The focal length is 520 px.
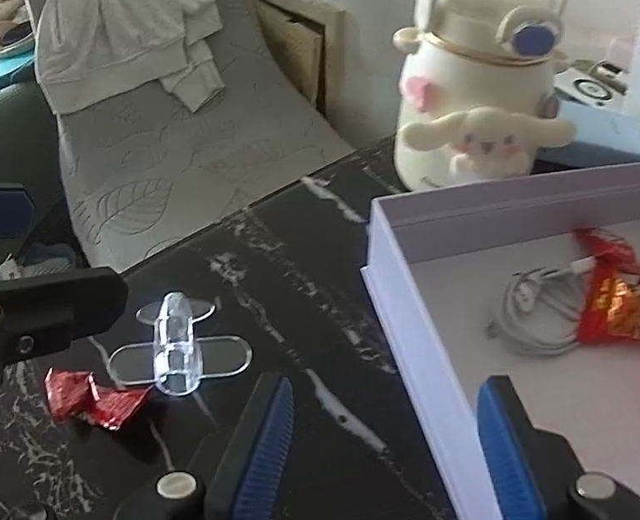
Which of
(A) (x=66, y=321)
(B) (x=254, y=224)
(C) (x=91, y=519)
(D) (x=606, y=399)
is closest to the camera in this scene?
(C) (x=91, y=519)

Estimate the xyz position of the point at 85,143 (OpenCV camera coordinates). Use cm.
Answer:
(-39.1, -18.7, 77.4)

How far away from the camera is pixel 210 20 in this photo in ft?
2.71

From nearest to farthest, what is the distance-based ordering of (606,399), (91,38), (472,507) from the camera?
1. (472,507)
2. (606,399)
3. (91,38)

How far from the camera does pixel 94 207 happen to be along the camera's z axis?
29.94 inches

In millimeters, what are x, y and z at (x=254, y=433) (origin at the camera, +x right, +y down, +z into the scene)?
(-13, 34, 96)

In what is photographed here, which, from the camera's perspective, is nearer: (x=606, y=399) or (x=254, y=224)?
(x=606, y=399)

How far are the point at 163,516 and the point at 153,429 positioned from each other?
0.622ft

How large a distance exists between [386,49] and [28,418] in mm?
768

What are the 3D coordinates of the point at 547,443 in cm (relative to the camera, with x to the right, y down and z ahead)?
(4.2, 3.5, 8.6)

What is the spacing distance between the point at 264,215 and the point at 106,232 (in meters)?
0.49

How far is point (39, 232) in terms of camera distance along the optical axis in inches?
38.08

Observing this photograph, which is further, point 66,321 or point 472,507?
point 472,507

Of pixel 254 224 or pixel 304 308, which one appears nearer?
pixel 304 308

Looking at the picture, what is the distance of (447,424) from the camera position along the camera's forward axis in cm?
21.2

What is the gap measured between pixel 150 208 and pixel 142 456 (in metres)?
0.59

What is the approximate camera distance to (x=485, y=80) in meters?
0.26

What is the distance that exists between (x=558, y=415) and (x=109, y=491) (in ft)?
0.75

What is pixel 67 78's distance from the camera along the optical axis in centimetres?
72.1

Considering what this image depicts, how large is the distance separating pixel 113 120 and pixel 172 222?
0.716ft

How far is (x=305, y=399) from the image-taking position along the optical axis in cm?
25.7

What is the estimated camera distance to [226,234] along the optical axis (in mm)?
339

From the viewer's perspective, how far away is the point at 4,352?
0.309 ft
